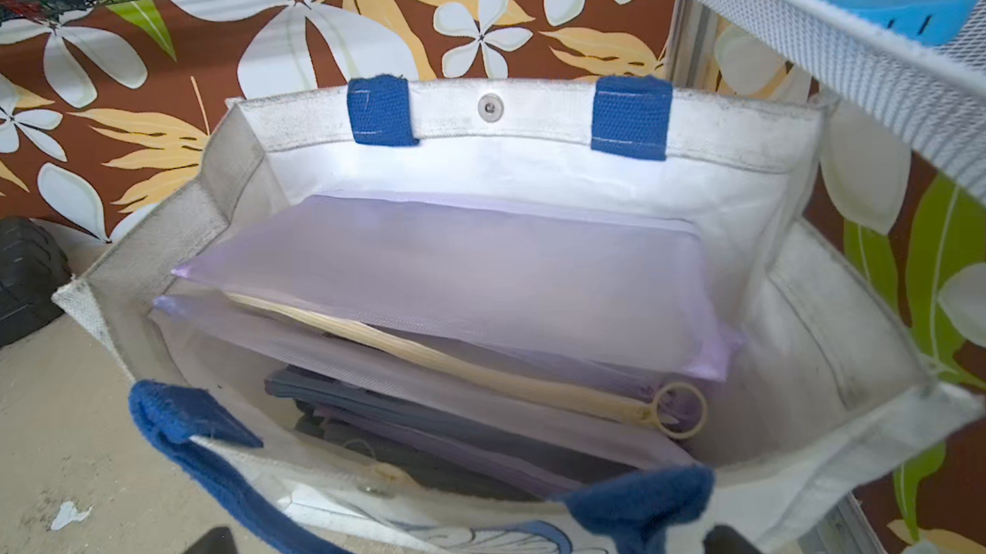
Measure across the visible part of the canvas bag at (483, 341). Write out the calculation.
Real size ~ 28.4 cm
Edges: (229, 509), (823, 118)
Size in the image = sqrt((823 - 229)**2 + (509 - 118)**2) = 711 px
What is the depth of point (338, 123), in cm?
28.0
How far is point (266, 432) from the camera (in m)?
0.17
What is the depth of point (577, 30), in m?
0.48
